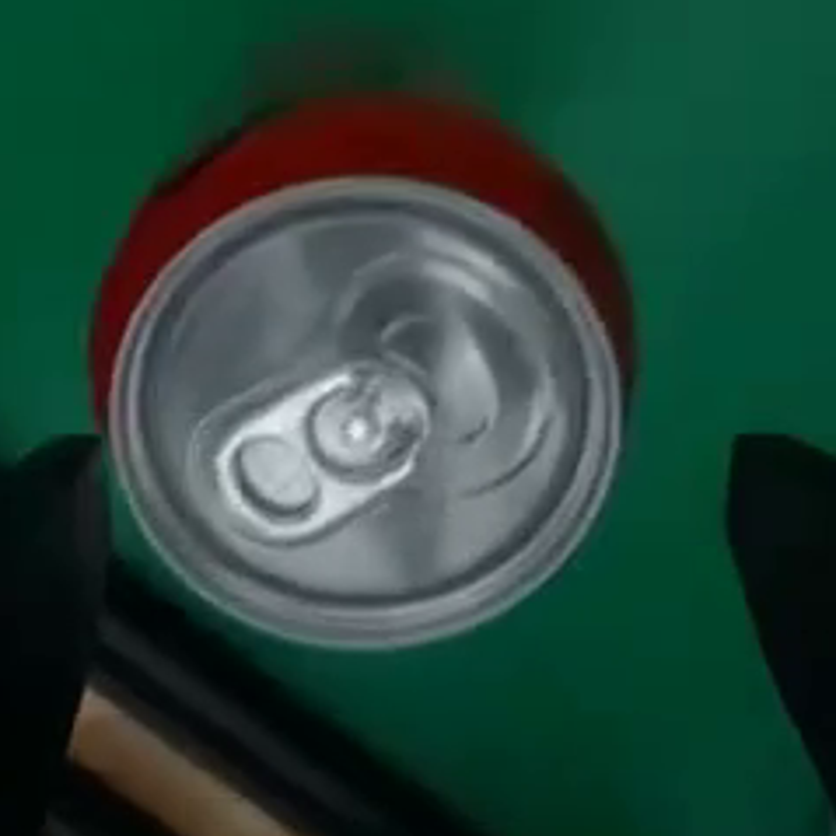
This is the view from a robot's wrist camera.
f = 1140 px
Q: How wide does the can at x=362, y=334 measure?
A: ~60 mm.
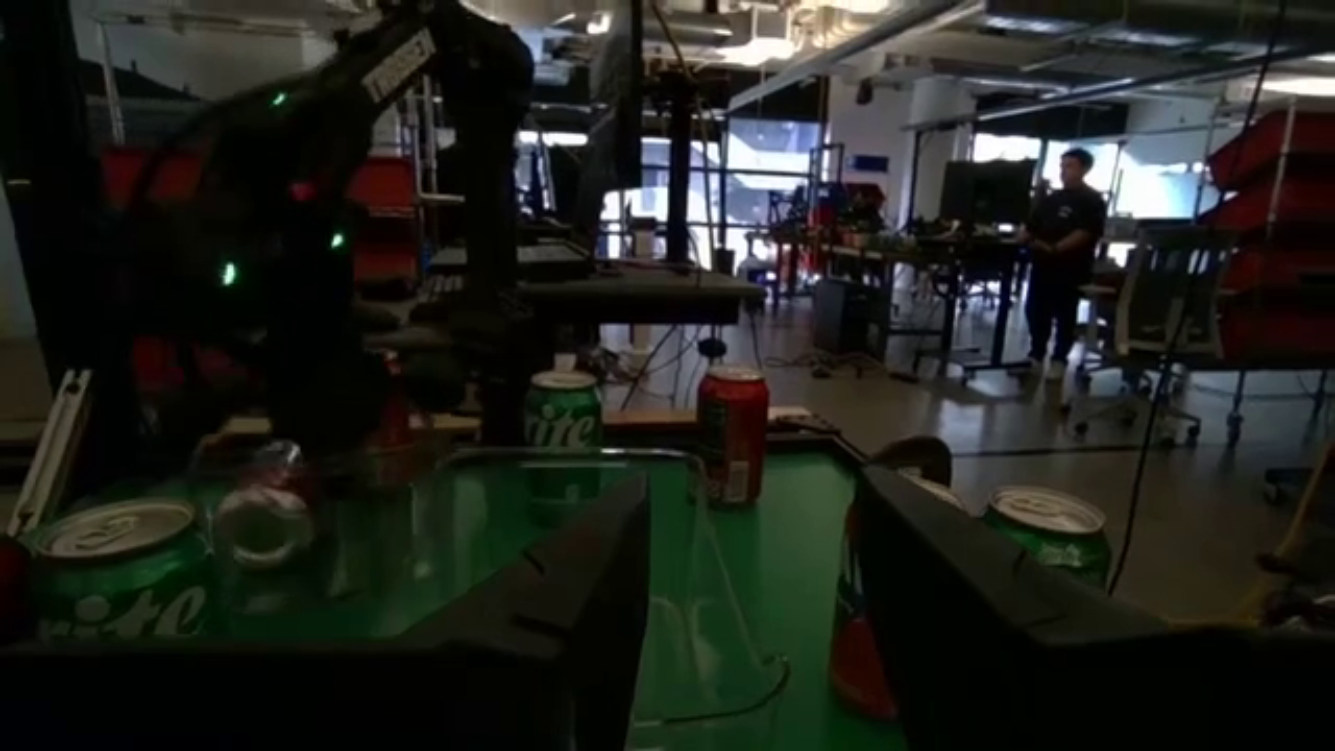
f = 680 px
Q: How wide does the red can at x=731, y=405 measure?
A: ~55 mm.
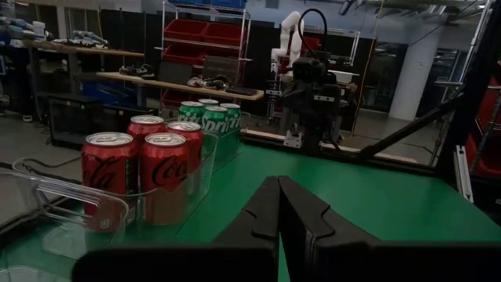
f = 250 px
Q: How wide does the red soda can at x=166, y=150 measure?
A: ~57 mm.
